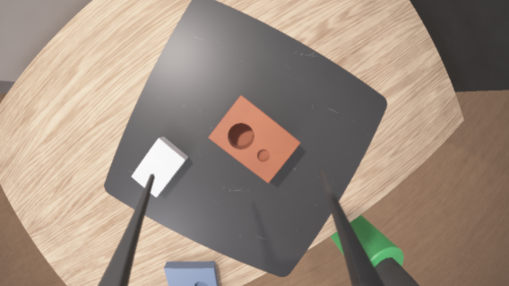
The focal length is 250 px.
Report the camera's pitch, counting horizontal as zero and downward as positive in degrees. 82 deg
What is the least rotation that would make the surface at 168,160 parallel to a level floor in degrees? 0 deg
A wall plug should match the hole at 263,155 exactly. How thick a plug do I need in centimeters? 1.5 centimeters
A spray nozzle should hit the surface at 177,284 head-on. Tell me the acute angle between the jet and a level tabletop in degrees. 90 deg
